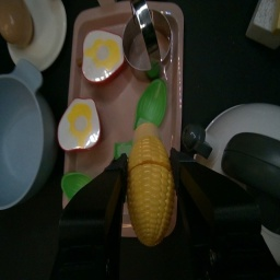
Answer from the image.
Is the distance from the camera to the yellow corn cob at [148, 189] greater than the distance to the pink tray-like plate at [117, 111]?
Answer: No.
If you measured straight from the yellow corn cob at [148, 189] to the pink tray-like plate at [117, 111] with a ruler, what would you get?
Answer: approx 14.4 cm
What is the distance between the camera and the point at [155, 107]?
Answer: It's roughly 22.1 cm from the lens.
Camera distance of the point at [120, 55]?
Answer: That's 22.2 cm.
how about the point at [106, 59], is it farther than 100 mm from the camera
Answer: Yes.
